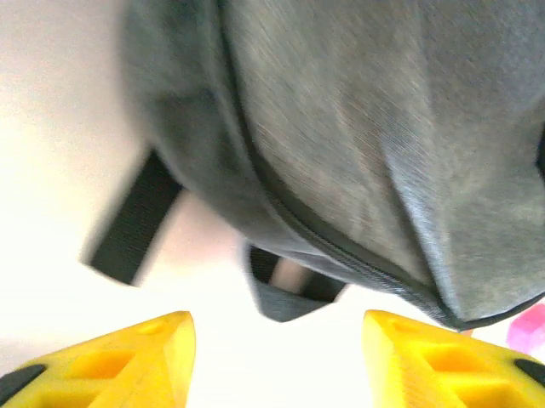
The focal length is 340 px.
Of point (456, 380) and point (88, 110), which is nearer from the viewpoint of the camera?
point (456, 380)

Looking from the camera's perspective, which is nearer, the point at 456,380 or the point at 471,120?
the point at 456,380

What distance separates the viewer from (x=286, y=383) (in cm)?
21.6

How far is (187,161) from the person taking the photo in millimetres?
133

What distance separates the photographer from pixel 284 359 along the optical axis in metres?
0.212

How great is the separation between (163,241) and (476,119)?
173 mm

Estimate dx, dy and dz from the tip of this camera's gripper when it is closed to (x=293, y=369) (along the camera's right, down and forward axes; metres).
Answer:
(0.012, 0.073, 0.123)

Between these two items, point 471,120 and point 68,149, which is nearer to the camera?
point 68,149

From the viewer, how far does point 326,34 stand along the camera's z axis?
4.95 inches

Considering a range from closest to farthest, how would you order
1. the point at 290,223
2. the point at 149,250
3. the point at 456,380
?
1. the point at 456,380
2. the point at 290,223
3. the point at 149,250

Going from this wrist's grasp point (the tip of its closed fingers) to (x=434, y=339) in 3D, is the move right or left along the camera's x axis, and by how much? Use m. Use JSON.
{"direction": "right", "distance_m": 0.034}

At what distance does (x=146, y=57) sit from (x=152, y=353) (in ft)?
0.363

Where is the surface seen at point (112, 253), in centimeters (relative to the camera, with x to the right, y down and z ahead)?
(-6.9, 2.2, 14.4)

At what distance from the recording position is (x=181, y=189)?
155 mm

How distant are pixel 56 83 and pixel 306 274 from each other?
0.498 feet

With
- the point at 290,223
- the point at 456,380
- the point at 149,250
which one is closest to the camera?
the point at 456,380

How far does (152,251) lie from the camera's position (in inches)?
6.02

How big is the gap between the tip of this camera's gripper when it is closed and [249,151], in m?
0.056

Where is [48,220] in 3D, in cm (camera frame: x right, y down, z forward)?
(-8.7, 0.7, 12.9)

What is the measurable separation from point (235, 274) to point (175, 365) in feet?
0.330

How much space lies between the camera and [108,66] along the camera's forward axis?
12.9cm

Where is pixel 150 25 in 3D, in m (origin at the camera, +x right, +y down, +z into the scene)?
(-0.047, -0.068, 0.127)

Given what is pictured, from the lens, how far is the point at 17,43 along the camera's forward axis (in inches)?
4.49

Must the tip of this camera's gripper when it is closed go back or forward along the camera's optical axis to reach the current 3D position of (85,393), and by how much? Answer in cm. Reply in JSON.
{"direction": "back", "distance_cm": 3.4}

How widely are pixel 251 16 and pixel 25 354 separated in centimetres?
15.6

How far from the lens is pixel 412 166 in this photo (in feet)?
0.494

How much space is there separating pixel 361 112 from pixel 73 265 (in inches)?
5.29
